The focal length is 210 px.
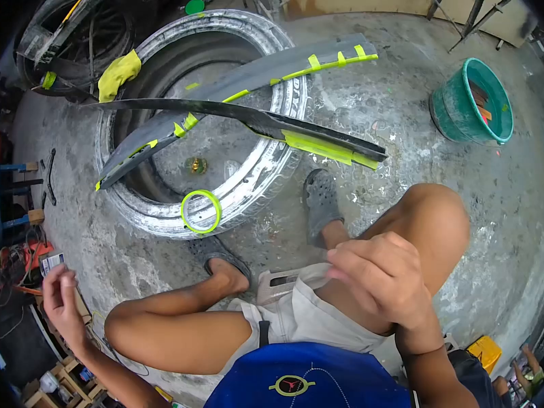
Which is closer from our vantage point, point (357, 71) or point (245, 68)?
point (245, 68)

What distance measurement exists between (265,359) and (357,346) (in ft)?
0.60

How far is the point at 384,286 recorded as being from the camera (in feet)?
0.50

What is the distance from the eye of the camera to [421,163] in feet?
1.90

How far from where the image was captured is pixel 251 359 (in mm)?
303

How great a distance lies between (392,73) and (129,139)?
859 millimetres

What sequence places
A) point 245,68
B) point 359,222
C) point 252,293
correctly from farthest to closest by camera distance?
point 252,293, point 359,222, point 245,68

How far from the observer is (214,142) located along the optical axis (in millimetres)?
667

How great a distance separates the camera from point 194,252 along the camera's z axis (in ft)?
2.21

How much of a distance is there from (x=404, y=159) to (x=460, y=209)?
48.2 centimetres

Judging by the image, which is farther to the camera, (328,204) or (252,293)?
(252,293)

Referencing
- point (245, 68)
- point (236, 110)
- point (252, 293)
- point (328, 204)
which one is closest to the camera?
point (236, 110)

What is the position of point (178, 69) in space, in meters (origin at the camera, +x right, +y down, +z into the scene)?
(-0.356, -0.506, 0.606)

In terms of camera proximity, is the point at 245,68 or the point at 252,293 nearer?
the point at 245,68

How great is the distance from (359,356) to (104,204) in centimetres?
109.8

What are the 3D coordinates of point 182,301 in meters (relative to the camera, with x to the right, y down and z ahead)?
(-0.223, 0.236, 0.441)

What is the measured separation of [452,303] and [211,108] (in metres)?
1.13

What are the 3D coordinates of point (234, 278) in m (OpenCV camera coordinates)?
(-0.117, 0.225, 0.598)

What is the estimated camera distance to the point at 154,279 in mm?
758

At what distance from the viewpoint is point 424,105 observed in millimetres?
549

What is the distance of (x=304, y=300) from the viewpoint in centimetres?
37.5

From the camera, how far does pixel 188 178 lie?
688mm

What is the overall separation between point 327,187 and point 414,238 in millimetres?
370
